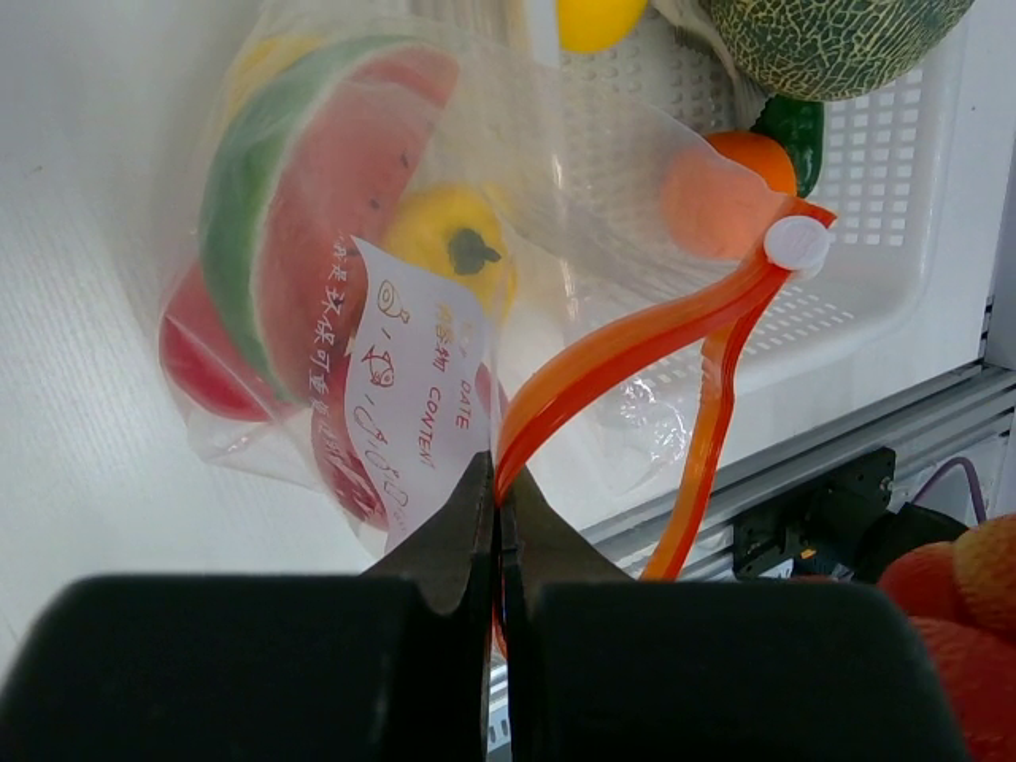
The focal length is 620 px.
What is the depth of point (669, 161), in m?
0.373
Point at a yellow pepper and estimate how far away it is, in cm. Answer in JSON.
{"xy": [446, 229], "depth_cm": 25.6}
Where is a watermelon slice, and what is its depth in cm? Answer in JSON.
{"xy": [315, 162], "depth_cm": 20.9}
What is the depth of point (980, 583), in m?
0.109
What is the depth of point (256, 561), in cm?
36.3
